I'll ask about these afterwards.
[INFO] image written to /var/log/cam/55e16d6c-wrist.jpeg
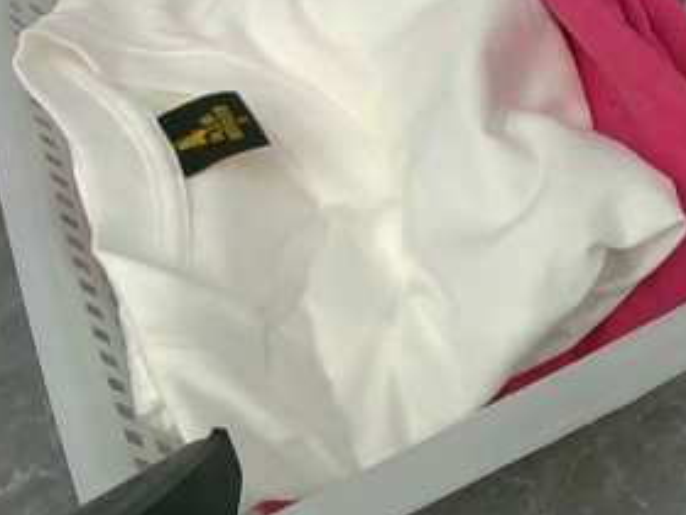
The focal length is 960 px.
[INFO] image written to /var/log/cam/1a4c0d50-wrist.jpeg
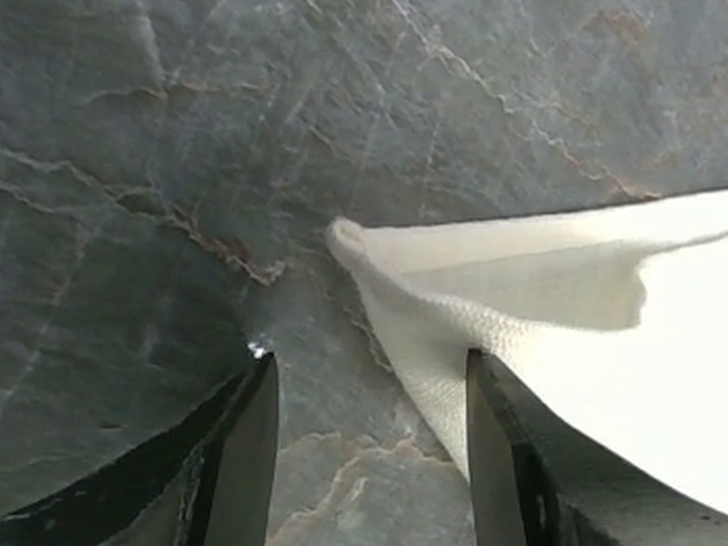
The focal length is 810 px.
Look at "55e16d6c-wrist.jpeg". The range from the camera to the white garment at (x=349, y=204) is 37.5 cm.
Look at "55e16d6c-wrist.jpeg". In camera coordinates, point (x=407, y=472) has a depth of 25.6 cm.
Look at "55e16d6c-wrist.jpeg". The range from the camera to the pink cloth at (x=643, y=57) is 31.7 cm.
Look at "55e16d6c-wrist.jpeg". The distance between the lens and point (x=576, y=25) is 34.5 cm.
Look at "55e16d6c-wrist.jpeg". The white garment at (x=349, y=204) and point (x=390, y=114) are 3.9 cm apart.
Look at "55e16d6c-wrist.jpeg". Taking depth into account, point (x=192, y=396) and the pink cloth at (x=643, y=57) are 18.2 cm apart.
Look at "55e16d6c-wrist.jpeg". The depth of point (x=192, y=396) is 28.8 cm.
